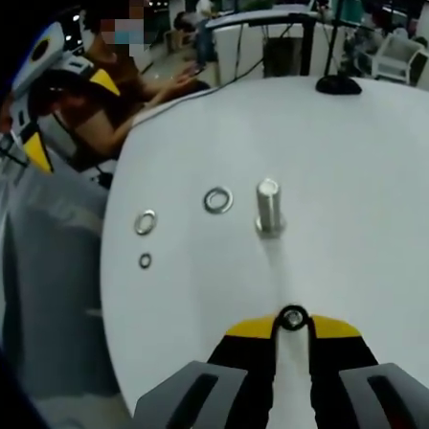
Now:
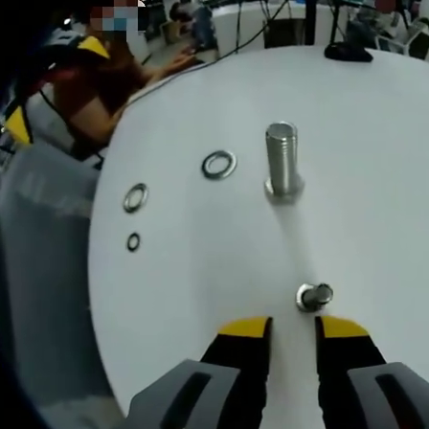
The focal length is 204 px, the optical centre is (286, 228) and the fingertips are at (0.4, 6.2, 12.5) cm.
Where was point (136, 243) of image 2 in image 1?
[148, 262]
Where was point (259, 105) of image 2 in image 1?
[254, 142]
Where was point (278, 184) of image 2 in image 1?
[266, 223]
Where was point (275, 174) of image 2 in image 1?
[263, 217]
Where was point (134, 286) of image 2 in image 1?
[145, 299]
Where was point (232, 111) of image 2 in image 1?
[229, 148]
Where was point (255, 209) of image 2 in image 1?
[246, 242]
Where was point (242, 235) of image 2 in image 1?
[237, 262]
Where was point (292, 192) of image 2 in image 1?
[277, 229]
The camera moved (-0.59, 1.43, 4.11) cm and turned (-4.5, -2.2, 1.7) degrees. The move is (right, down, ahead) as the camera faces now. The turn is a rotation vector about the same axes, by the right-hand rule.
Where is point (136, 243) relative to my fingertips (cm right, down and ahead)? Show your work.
Match in image 1: (148, 262)
Lens distortion: too large to triangulate
Estimated depth: about 15.5 cm
Right of the camera: about -14.3 cm
Down from the camera: about 1.4 cm
Offset = (right, down, depth) - fingertips = (-14.3, 1.4, 15.5) - (0.4, 6.2, 12.5) = (-14.7, -4.8, 3.0) cm
Between the fingers? no
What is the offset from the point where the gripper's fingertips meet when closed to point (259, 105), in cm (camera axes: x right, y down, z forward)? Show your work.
Match in image 1: (254, 142)
Lens distortion: too large to triangulate
Estimated depth: about 22.2 cm
Right of the camera: about -3.3 cm
Down from the camera: about -15.5 cm
Offset = (right, down, depth) - fingertips = (-3.3, -15.5, 22.2) - (0.4, 6.2, 12.5) = (-3.7, -21.7, 9.7) cm
Between the fingers? no
